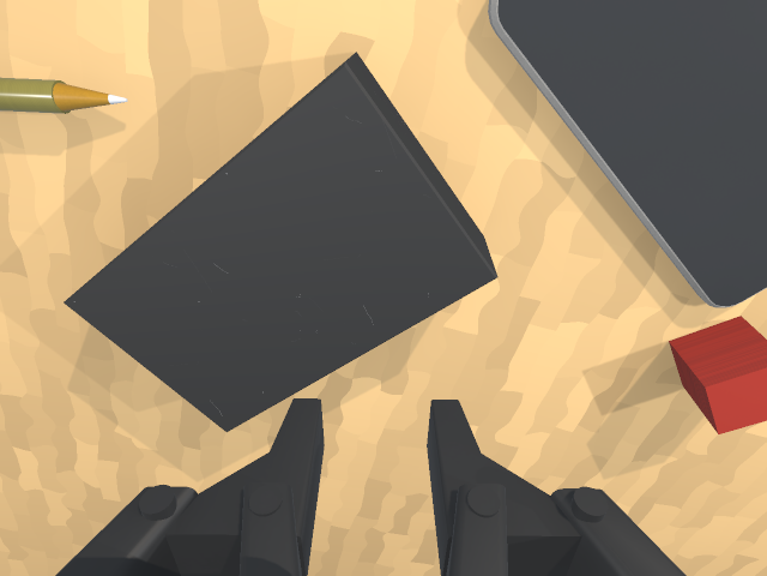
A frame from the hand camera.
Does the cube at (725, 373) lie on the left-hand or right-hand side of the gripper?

right

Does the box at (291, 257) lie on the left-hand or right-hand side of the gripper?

left

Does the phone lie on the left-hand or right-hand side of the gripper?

right

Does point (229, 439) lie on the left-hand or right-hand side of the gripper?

left

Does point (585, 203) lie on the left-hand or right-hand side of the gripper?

right

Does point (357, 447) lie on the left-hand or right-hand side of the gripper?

left

